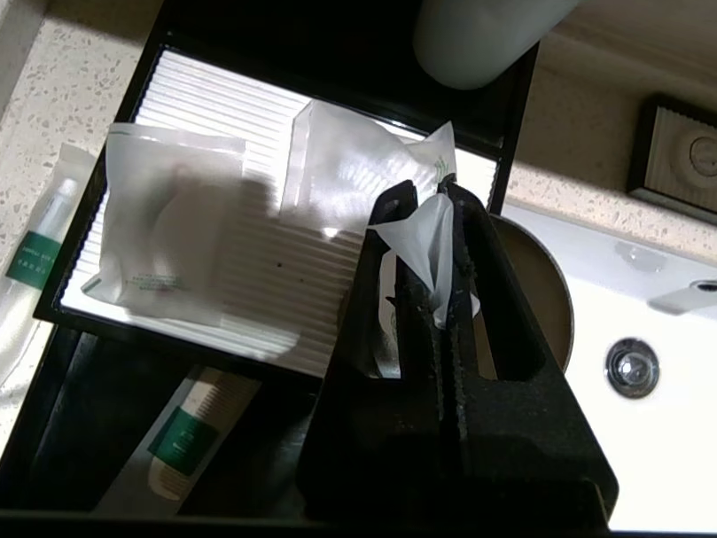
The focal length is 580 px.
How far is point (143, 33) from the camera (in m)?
0.382
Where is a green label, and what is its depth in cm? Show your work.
Position in the image: (37, 252)
Edges: (23, 282), (43, 236)
Size in pixels = sqrt((43 - 23)**2 + (282 - 236)**2) = 50 px
Physical size ~ 2.8 cm
Distance from the camera = focal length * physical size / size in pixels = 580 * 2.8 / 50 = 32.5 cm
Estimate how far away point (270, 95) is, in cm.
31.8
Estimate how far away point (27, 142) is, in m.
0.355
